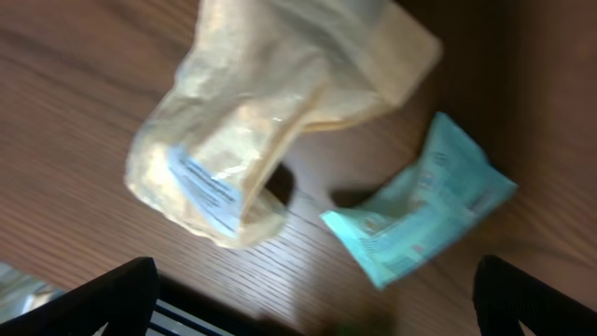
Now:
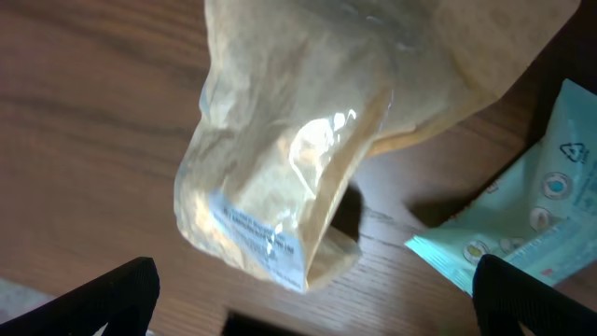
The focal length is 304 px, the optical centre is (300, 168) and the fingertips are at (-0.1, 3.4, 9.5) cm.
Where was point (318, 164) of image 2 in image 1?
[268, 131]
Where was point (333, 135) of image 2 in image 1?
[283, 111]
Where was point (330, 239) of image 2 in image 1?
[264, 197]
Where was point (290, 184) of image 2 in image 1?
[243, 144]
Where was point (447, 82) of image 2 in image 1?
[365, 91]
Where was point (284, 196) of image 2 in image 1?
[235, 153]
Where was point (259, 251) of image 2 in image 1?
[204, 198]
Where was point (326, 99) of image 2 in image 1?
[284, 83]
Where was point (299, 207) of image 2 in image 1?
[245, 164]
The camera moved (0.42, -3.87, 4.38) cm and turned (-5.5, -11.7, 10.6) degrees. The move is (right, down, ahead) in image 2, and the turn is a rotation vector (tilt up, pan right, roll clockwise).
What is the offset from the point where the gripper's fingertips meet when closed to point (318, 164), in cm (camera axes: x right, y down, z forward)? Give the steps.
Same point in image 1: (268, 131)
Lens distortion: small
Without the rotation = (268, 131) rotated by (5.5, 11.7, -10.6) degrees = (321, 102)
Parallax in y = 102 - 164 = -62 px
Pixels from centre = 102 - 168 = -66 px
Depth = (focal length * move down - pixels from centre * move ahead) / parallax = (304 * (-3.87) - (-66) * 4.38) / (-62) = (-1176.48 - (-289.08)) / (-62) = -887.4 / (-62) = 14.3 cm
Right of the camera = (x - centre x) * depth / focal length = (318 - 300) * 14.3 / 304 = 0.8 cm
Down from the camera = (y - centre y) * depth / focal length = (164 - 168) * 14.3 / 304 = -0.2 cm
From the fingertips = (right, down, depth) - fingertips = (0.8, -0.2, 14.3) - (-0.1, 3.4, 9.5) = (0.9, -3.6, 4.8) cm
Between the fingers? no
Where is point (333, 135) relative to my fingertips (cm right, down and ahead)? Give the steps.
Same point in image 1: (283, 111)
Lens distortion: small
Without the rotation = (283, 111) rotated by (5.5, 11.7, -10.6) degrees = (332, 78)
Parallax in y = 78 - 135 = -57 px
Pixels from centre = 78 - 168 = -90 px
Depth = (focal length * move down - pixels from centre * move ahead) / parallax = (304 * (-3.87) - (-90) * 4.38) / (-57) = (-1176.48 - (-394.2)) / (-57) = -782.28 / (-57) = 13.7 cm
Right of the camera = (x - centre x) * depth / focal length = (333 - 300) * 13.7 / 304 = 1.5 cm
Down from the camera = (y - centre y) * depth / focal length = (135 - 168) * 13.7 / 304 = -1.5 cm
From the fingertips = (right, down, depth) - fingertips = (1.5, -1.5, 13.7) - (-0.1, 3.4, 9.5) = (1.6, -4.9, 4.2) cm
Between the fingers? no
